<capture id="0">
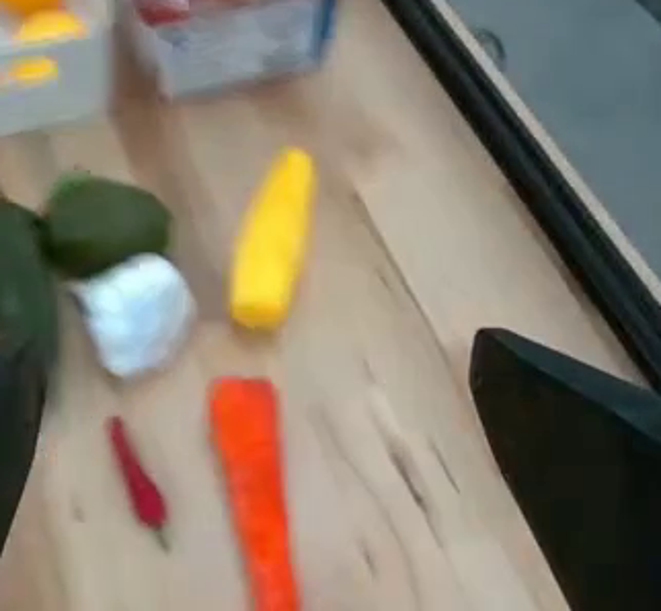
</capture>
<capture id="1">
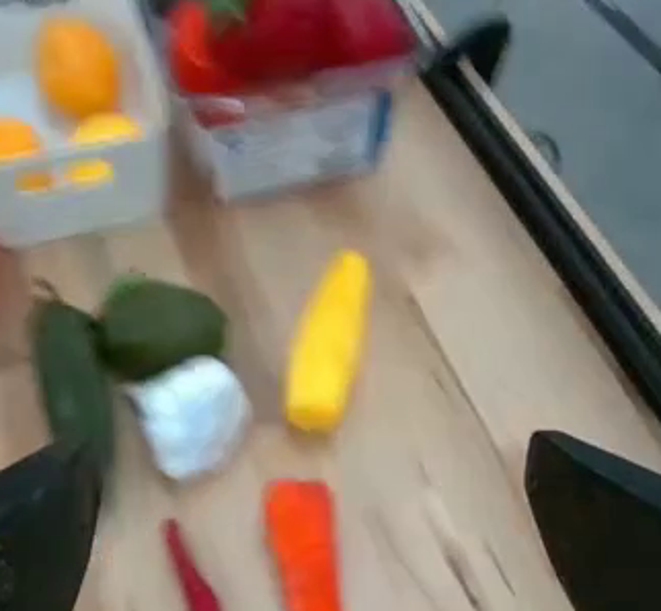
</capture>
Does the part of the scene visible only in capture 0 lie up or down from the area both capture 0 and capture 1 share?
down
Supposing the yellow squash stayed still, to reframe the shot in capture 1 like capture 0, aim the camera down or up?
down
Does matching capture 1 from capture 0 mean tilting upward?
yes
